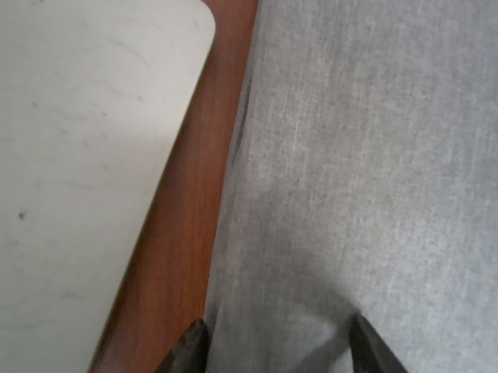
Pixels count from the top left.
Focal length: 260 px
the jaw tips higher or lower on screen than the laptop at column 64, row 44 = Lower.
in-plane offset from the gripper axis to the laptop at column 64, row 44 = Left by 7 centimeters, then up by 9 centimeters.
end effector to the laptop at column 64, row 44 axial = 4 centimeters.
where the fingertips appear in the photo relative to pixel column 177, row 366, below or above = Above.
